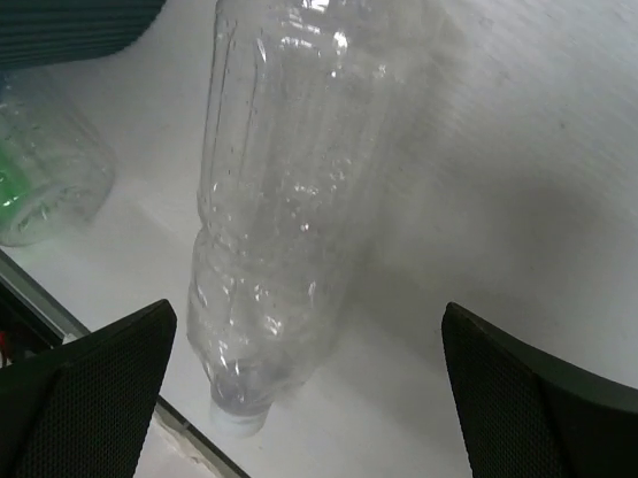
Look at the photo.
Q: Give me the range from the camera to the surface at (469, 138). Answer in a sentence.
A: I'd say 16.1 centimeters.
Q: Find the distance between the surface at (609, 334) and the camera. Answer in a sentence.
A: The camera is 16.1 centimeters from the surface at (609, 334).
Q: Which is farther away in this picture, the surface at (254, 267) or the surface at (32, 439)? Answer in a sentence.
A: That's the surface at (254, 267).
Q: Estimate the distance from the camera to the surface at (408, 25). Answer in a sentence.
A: The depth is 15.7 centimeters.
